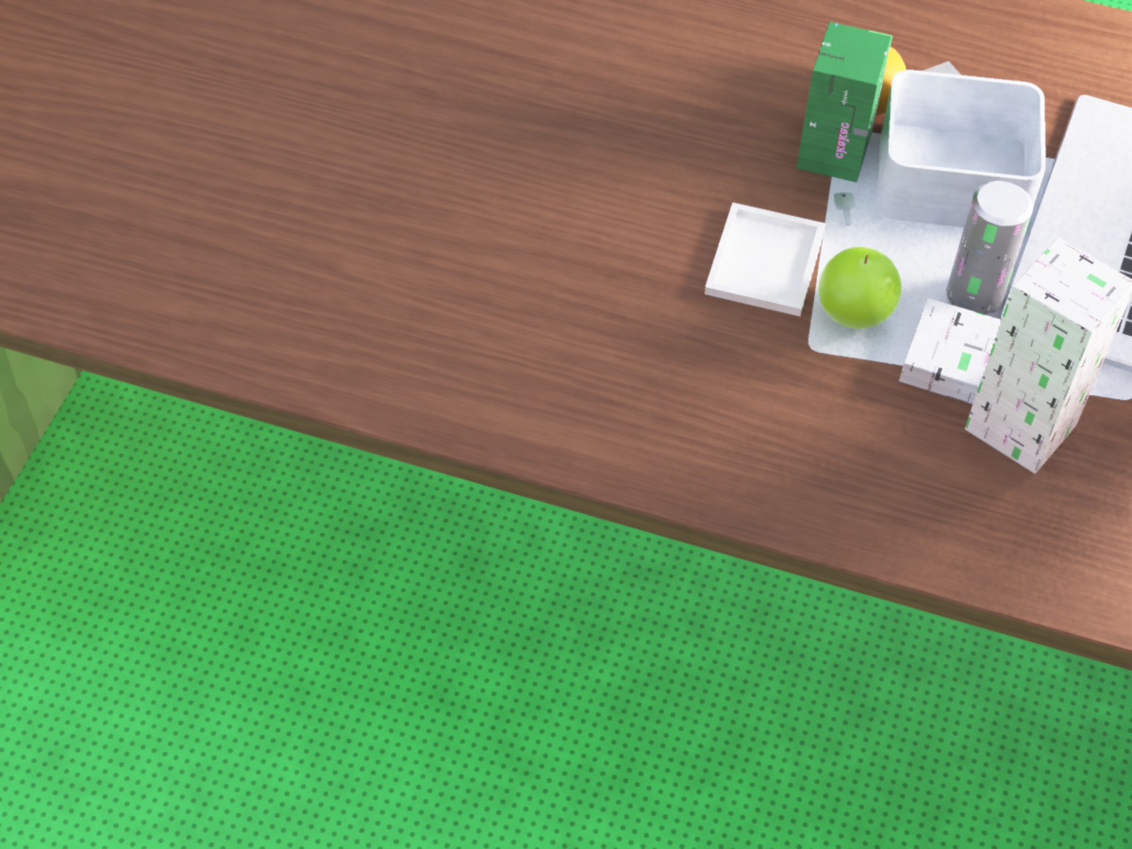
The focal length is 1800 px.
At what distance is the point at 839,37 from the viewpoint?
1.706 metres

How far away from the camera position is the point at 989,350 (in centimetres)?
162.1

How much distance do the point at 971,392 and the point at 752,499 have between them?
0.227m

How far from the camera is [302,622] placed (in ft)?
7.448

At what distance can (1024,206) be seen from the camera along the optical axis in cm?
158.1

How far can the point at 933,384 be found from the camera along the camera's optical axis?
161.9cm

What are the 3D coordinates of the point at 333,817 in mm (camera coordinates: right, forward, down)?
(-274, 2119, 463)

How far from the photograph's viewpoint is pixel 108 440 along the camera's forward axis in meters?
2.429

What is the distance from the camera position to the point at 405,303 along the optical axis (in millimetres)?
1682

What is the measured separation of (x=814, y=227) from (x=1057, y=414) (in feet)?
1.101

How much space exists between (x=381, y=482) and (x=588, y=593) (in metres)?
0.322

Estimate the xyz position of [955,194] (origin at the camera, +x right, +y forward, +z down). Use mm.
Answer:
(370, 1710, -219)

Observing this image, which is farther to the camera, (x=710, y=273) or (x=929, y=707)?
(x=929, y=707)

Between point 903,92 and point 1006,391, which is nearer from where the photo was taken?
point 1006,391

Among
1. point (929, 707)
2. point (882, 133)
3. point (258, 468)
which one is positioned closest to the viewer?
point (882, 133)

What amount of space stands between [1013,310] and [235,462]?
4.116ft

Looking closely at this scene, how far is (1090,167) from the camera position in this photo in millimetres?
1776
